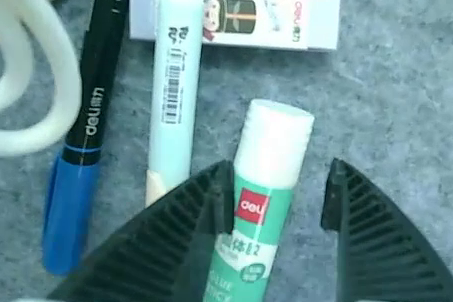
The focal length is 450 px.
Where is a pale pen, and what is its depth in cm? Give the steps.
Position in the image: (177, 69)
Edges: (153, 72), (198, 75)
Apparent size = sqrt((198 - 153)^2 + (75 - 72)^2) = 45 px
True size ≈ 1.2 cm
Distance = focal length * true size / apparent size = 450 * 1.2 / 45 = 12.0 cm
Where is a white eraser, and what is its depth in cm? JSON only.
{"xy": [233, 17], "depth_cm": 12.8}
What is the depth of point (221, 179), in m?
0.123
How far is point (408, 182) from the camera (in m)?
0.144
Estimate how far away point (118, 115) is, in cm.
14.7
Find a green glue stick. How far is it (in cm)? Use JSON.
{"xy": [260, 234], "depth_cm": 13.0}
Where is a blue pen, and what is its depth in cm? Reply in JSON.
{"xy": [99, 79], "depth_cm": 13.3}
